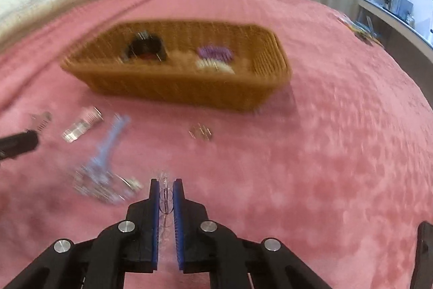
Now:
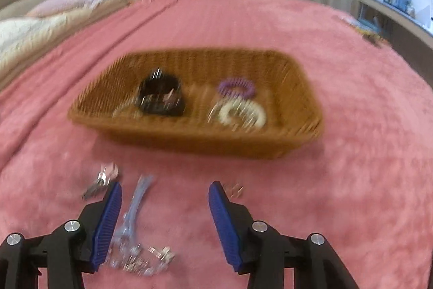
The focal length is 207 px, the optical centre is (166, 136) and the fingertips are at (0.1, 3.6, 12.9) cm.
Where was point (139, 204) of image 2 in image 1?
[114, 140]
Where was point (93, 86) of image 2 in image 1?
[86, 46]
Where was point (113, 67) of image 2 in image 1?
[105, 32]
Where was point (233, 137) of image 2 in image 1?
[202, 77]
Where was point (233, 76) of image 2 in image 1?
[215, 45]
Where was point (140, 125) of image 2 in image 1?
[121, 69]
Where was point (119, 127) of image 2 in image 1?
[103, 71]
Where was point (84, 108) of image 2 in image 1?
[76, 61]
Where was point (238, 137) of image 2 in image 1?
[207, 77]
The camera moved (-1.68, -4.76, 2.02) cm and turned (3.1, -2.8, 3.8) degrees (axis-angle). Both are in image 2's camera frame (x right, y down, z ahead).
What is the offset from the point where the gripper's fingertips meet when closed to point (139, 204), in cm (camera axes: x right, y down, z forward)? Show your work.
In image 1: (114, 140)
Lens distortion: small
Without the rotation = (114, 140) rotated by (-3.1, 2.8, -3.8) degrees = (125, 154)
Shift in y = 154 − 204 = -50 px
Pixels from centre = 154 − 136 = 18 px
Depth = (focal length × move down − pixels from centre × move ahead) ÷ shift = (207 × (-4.76) − 18 × 2.02) ÷ (-50) = (-985.32 − 36.36) ÷ (-50) = -1021.68 ÷ (-50) = 20.4 cm
Right of the camera ≈ -2.9 cm
Down from the camera ≈ 7.0 cm
Offset = (right, down, depth) − fingertips = (-2.9, 7.0, 20.4) − (0.1, 3.6, 12.9) = (-3.0, 3.4, 7.5) cm
Is that point where the fingertips would close? no
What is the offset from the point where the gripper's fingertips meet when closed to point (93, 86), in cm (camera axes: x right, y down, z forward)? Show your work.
In image 1: (86, 46)
Lens distortion: too large to triangulate
Estimated depth ≈ 27.1 cm
Right of the camera ≈ -10.2 cm
Down from the camera ≈ -7.0 cm
Offset = (right, down, depth) − fingertips = (-10.2, -7.0, 27.1) − (0.1, 3.6, 12.9) = (-10.3, -10.6, 14.2) cm
Is that point where the fingertips would close? no
